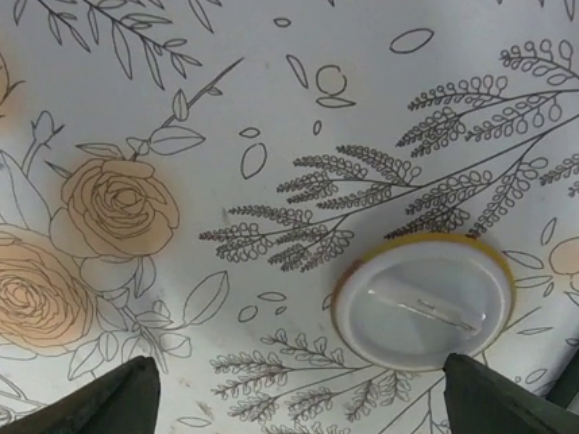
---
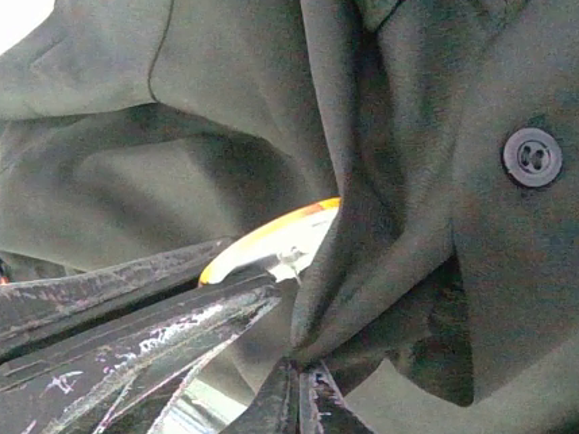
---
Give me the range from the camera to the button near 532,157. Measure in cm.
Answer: 12.0 centimetres.
